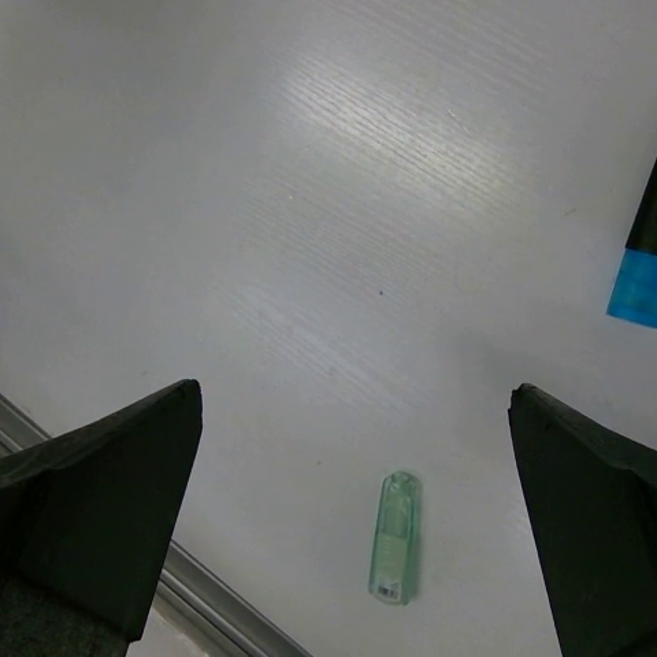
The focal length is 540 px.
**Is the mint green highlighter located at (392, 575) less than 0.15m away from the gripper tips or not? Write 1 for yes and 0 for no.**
0

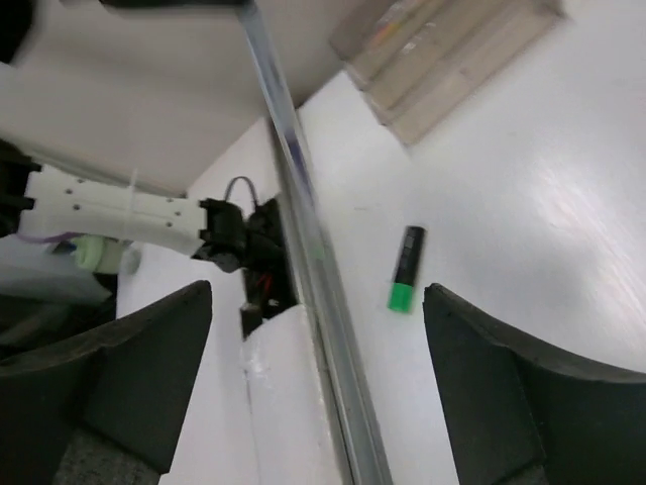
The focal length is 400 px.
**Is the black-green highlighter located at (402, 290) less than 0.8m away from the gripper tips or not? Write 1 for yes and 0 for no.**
1

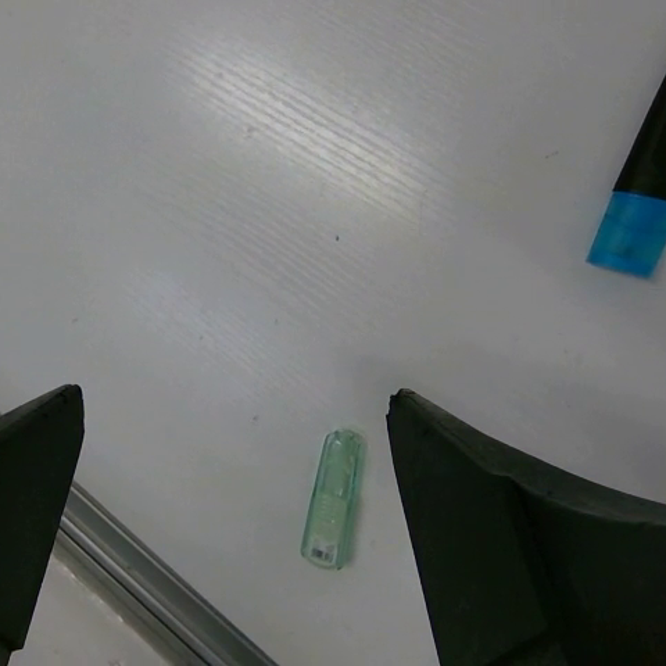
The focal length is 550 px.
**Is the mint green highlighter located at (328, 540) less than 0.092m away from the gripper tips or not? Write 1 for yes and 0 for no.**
0

